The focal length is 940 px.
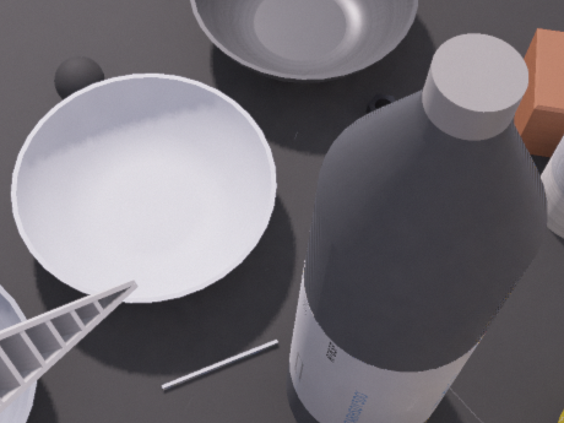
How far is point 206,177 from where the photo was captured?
2.054ft

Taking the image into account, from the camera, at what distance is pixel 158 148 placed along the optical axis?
63.5 centimetres

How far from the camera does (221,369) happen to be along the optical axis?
1.861 ft

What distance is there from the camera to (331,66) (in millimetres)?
671

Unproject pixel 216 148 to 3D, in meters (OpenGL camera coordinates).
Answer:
(-0.044, 0.042, -0.627)

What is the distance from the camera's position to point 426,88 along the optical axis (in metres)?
0.301

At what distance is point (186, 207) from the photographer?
0.615 meters

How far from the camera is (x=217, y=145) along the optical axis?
627 mm

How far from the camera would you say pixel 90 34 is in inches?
26.93

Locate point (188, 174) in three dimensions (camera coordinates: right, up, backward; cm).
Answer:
(-6.3, 2.5, -62.7)

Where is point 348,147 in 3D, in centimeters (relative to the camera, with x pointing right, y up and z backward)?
(2.5, 2.4, -35.2)

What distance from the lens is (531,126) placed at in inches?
24.49
